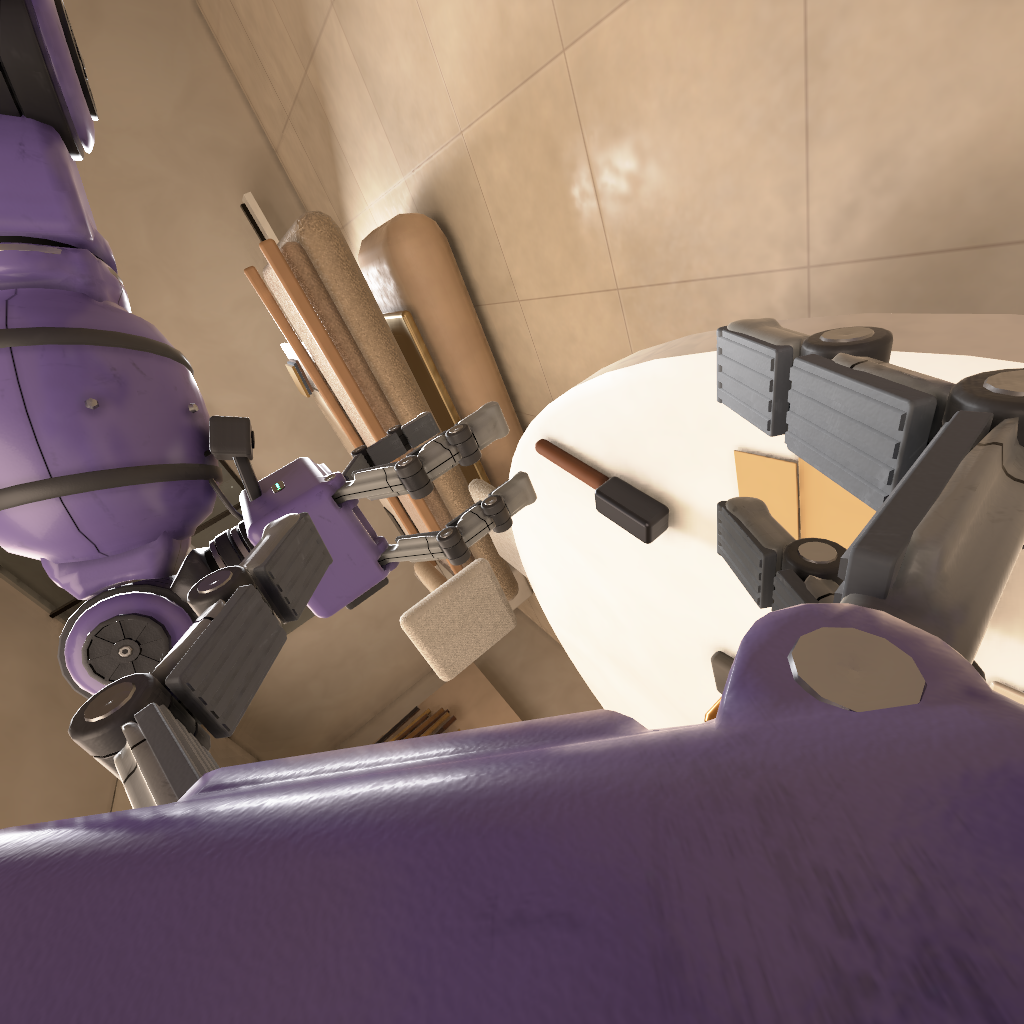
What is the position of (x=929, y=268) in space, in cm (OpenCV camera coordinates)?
(79.3, -46.2, 87.5)

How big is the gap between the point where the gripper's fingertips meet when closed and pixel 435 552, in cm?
15.9

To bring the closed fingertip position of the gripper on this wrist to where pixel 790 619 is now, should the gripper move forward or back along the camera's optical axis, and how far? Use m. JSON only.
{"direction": "back", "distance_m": 0.110}

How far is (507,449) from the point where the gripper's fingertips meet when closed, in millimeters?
2429

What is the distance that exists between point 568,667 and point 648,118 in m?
4.513

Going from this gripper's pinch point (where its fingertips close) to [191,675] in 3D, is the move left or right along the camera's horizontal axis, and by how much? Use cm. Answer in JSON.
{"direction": "left", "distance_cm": 6.5}

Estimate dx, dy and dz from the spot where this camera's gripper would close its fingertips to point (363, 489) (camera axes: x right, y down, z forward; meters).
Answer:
(-0.088, -0.008, 0.129)

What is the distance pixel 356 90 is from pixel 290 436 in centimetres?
252.7

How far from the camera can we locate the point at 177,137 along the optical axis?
3.013 metres

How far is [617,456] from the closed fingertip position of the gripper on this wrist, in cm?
50.1

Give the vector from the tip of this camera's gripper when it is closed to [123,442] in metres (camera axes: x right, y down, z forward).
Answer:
(-0.204, -0.032, 0.096)

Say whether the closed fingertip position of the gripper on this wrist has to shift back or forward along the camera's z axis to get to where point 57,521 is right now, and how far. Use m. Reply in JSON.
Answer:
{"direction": "forward", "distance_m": 0.087}

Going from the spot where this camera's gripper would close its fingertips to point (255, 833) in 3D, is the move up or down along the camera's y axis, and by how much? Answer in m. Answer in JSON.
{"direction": "down", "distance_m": 0.026}

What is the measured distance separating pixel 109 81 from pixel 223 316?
1348 millimetres

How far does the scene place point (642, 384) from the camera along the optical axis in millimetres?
503

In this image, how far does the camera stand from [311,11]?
6.466ft

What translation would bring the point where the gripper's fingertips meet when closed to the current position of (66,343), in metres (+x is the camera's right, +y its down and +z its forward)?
(-0.225, -0.080, 0.087)

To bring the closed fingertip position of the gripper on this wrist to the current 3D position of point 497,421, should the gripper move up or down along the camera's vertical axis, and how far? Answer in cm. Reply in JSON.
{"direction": "up", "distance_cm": 5.1}

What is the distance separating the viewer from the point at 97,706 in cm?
8.8

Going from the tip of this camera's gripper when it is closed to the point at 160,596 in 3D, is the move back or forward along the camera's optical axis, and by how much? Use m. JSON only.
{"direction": "forward", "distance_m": 0.118}
